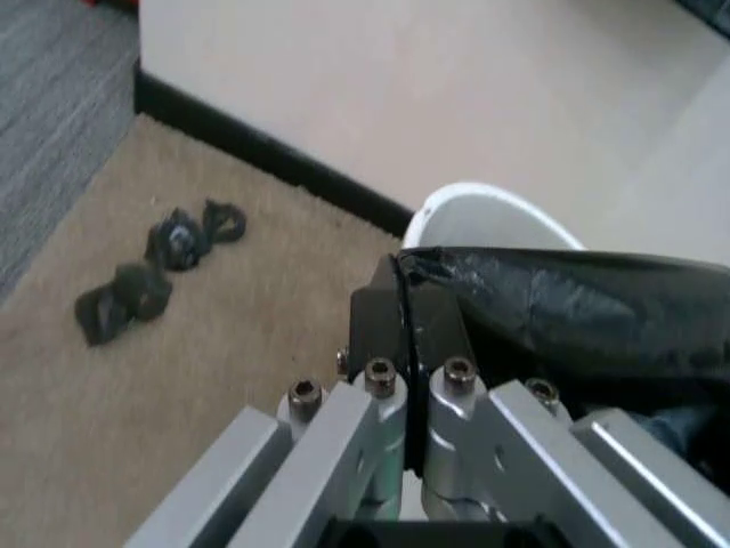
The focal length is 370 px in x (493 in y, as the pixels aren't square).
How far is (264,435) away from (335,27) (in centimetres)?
49.4

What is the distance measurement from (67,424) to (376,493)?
396 mm

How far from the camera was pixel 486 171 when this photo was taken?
584 millimetres

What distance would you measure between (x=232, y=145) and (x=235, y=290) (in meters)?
0.20

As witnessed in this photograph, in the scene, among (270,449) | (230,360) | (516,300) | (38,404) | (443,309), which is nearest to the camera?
(270,449)

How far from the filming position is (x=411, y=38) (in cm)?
48.6

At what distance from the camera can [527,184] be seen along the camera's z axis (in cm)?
58.9

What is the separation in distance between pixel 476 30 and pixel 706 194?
1.378 feet

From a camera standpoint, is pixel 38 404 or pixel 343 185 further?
pixel 343 185

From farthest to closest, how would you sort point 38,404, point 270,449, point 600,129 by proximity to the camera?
1. point 600,129
2. point 38,404
3. point 270,449

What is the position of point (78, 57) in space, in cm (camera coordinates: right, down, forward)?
(-44.4, -25.6, 56.9)

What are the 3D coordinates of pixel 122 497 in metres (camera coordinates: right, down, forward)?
(-0.227, 0.155, 0.345)

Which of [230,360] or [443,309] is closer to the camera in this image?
[443,309]

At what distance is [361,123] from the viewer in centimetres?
55.9

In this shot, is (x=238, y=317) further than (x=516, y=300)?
Yes

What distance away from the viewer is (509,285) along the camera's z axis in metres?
0.14

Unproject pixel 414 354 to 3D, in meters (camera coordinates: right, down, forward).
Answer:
(0.014, 0.016, 0.100)

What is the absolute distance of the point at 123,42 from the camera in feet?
2.05

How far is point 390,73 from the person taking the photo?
51.3 centimetres

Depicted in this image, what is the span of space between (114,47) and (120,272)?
1.160 feet

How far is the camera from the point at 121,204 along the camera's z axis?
1.583 feet

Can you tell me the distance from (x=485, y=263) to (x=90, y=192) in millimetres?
524

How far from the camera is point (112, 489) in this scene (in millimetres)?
345
